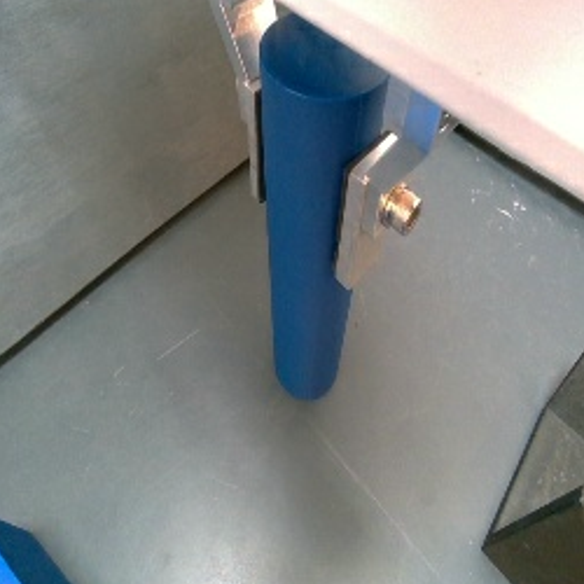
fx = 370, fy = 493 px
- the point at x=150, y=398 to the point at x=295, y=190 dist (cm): 14.1
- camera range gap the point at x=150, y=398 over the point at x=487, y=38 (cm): 15.1
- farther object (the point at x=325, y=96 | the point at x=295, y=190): point at x=295, y=190
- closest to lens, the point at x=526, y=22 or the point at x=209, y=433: point at x=526, y=22
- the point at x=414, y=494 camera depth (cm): 19.4
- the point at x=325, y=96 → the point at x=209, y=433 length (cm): 15.3
